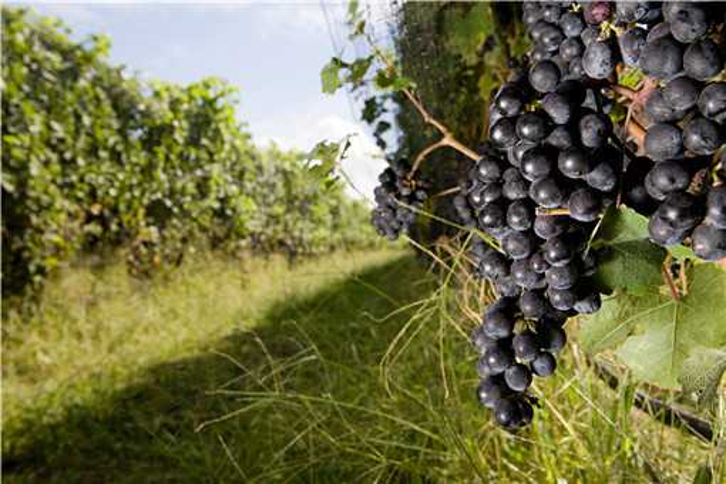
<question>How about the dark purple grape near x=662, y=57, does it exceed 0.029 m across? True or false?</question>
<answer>False.</answer>
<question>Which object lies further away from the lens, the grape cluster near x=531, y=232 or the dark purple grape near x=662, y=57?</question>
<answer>The grape cluster, it's more distant.</answer>
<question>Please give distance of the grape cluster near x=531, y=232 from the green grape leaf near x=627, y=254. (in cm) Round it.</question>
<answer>Approximately 4 cm.</answer>
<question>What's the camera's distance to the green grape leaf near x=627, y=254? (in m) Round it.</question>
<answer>Maybe 0.28 m.</answer>
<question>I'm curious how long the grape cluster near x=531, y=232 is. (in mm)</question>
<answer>146 mm.</answer>
